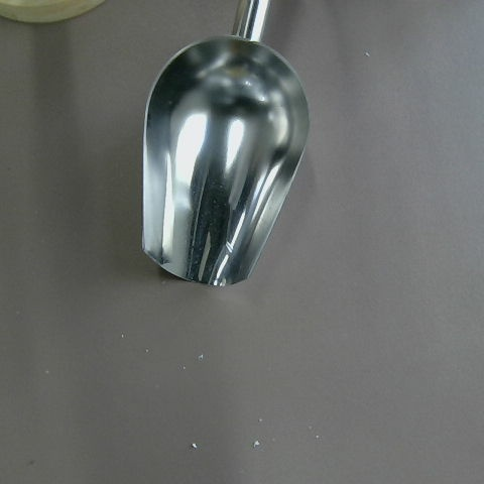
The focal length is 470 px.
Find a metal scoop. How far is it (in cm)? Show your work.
Position in the image: (223, 171)
Edges: (220, 286), (229, 36)
Apparent size = sqrt((229 - 220)^2 + (286 - 36)^2) = 250 px
Real size ≈ 14.6 cm
Depth = focal length * real size / apparent size = 470 * 14.6 / 250 = 27.4 cm
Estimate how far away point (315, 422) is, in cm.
29.3
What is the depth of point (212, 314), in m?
0.302
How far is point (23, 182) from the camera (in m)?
0.315
